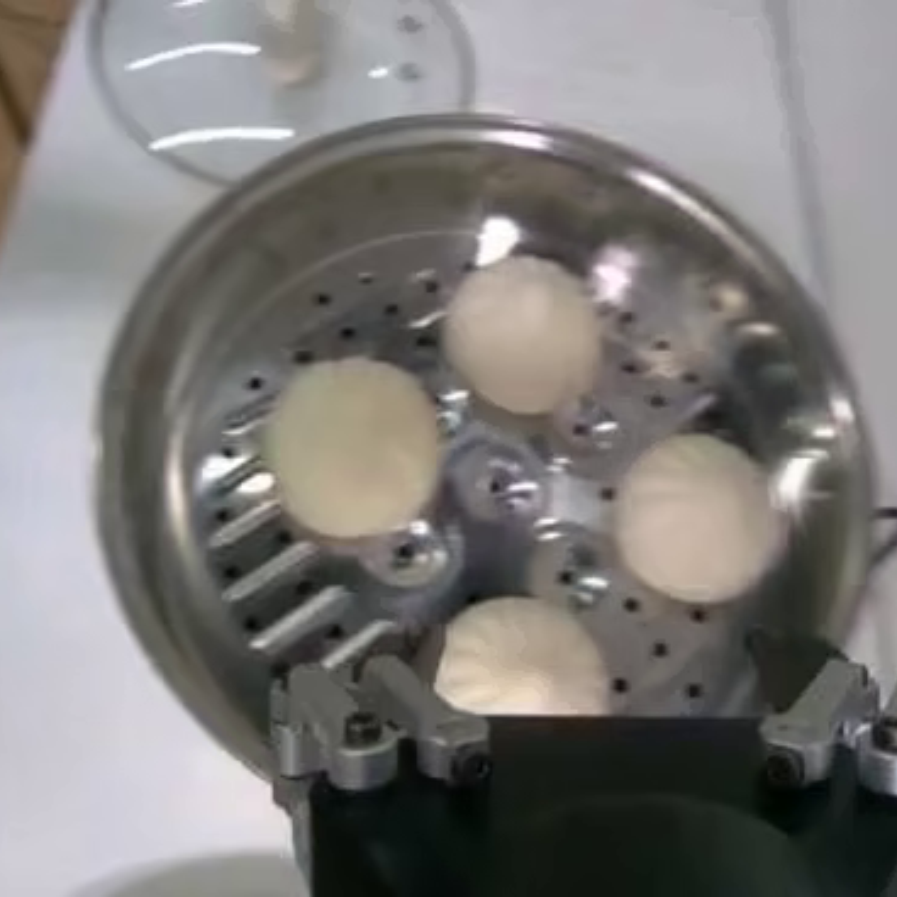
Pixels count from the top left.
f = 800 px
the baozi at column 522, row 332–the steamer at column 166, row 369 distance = 14.9 centimeters.
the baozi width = 7.5 centimeters.
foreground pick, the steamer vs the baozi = The steamer.
